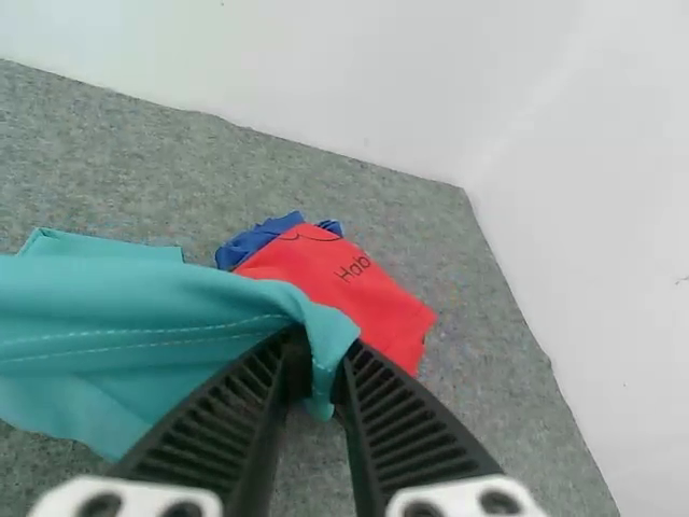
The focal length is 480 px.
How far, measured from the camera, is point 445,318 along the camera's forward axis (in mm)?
555

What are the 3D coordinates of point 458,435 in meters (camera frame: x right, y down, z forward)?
(0.019, 0.033, 0.091)

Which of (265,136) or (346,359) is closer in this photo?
(346,359)

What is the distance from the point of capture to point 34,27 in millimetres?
471

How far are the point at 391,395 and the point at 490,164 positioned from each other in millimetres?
654

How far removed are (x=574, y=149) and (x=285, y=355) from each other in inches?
22.71

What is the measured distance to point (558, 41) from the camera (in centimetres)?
59.5

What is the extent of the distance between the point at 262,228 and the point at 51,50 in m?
0.282

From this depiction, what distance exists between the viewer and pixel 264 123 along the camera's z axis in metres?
0.608

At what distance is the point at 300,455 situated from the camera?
0.374 meters

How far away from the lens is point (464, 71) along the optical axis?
603 millimetres

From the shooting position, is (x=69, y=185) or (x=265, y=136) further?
(x=265, y=136)

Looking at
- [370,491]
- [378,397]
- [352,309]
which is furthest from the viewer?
[352,309]

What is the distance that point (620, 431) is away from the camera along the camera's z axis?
51.5 cm

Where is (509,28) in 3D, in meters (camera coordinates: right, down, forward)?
(0.182, -0.270, 0.571)

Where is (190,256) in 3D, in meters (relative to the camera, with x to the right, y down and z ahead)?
(-0.149, -0.002, 0.440)

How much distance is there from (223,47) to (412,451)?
533 mm

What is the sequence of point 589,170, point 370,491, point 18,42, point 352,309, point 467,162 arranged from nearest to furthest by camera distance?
point 370,491 → point 352,309 → point 18,42 → point 589,170 → point 467,162

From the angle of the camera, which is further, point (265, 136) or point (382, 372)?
point (265, 136)

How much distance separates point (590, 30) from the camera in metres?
0.571

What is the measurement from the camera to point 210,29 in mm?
509

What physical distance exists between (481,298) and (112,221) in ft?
1.390

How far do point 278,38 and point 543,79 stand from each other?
13.27 inches
